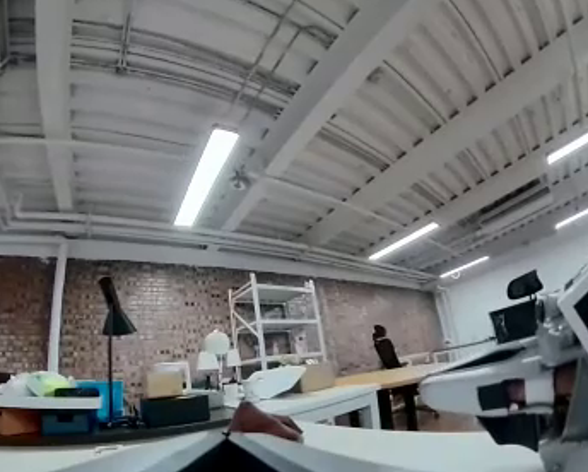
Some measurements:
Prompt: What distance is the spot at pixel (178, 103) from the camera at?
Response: 200.1 centimetres.

